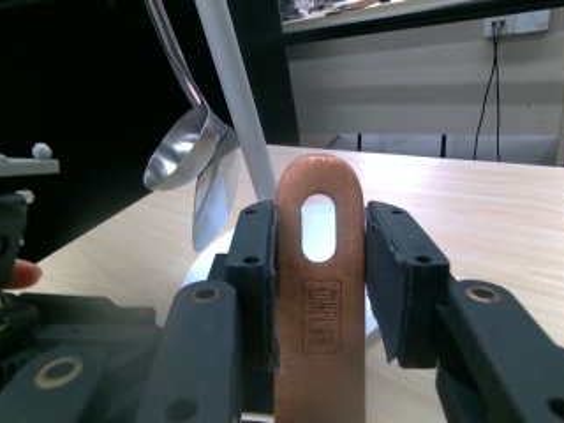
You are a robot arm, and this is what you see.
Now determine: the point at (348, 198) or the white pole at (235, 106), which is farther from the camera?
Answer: The white pole at (235, 106).
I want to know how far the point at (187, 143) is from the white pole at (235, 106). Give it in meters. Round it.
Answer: 0.04 meters.
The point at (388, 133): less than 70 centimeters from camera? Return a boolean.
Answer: False
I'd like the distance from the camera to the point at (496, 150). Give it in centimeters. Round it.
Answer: 140 centimeters.
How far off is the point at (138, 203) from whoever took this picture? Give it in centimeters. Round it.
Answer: 58 centimeters.
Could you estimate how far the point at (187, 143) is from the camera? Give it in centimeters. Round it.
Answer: 27 centimeters.
